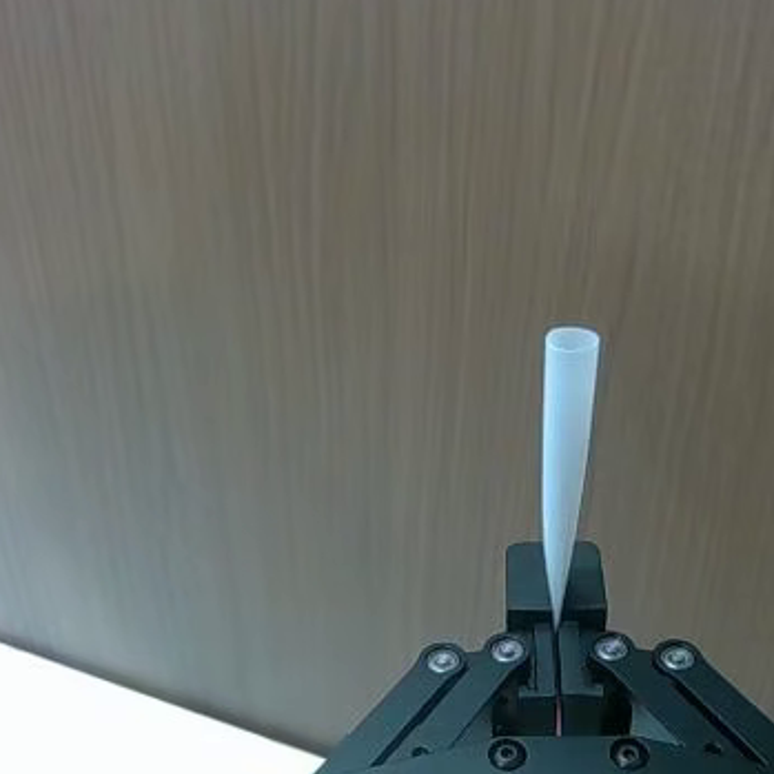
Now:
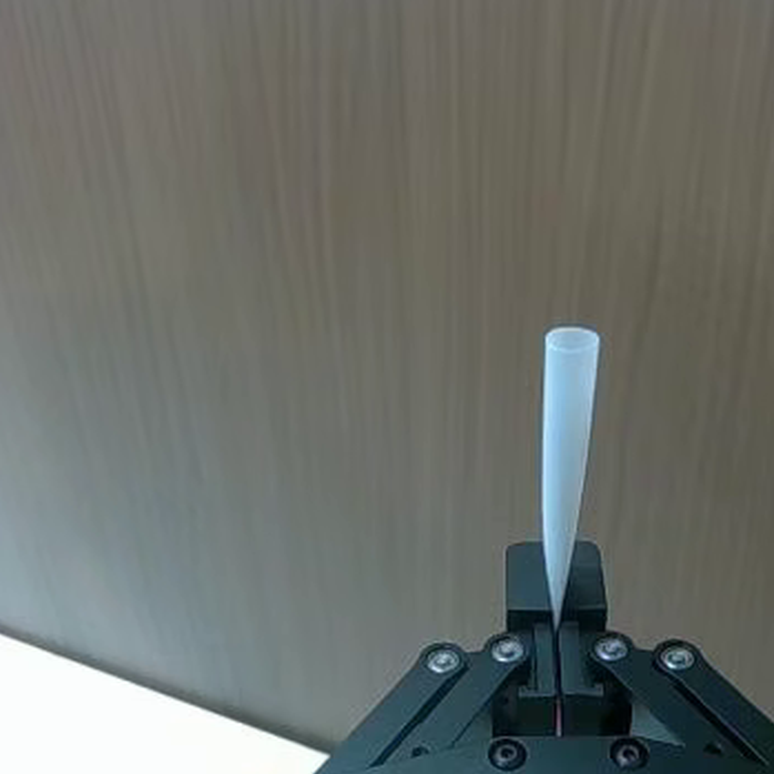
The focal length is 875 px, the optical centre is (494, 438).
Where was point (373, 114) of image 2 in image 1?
[361, 129]
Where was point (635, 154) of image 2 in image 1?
[612, 175]
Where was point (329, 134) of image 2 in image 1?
[317, 147]
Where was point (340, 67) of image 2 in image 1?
[330, 84]
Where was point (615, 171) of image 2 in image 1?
[593, 191]
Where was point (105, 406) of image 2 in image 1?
[84, 407]
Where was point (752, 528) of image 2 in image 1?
[717, 530]
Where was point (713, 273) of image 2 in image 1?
[683, 289]
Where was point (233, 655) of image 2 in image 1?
[208, 653]
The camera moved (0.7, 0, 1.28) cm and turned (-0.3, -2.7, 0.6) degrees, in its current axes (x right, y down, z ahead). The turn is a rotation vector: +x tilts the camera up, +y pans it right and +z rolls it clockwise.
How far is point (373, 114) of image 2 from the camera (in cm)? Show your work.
In image 1: (361, 129)
Lens distortion: small
With the camera's turn undone = (361, 129) rotated by (0.3, 2.7, -0.6) degrees = (399, 127)
Shift in x = 399 - 373 = 26 px
Pixels from centre = 399 - 494 = -95 px
Depth = (focal length · move right - pixels from centre · move ahead) / shift = (875 · 0.7 - (-95) · 1.28) / 26 = (612.5 - (-121.6)) / 26 = 734.1 / 26 = 28.2 cm
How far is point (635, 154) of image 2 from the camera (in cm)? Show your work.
In image 1: (612, 175)
Lens distortion: small
With the camera's turn undone = (612, 175) rotated by (0.3, 2.7, -0.6) degrees = (652, 167)
Shift in x = 652 - 635 = 17 px
Pixels from centre = 652 - 494 = 158 px
Depth = (focal length · move right - pixels from centre · move ahead) / shift = (875 · 0.7 - 158 · 1.28) / 17 = (612.5 - 202.24) / 17 = 410.26 / 17 = 24.1 cm
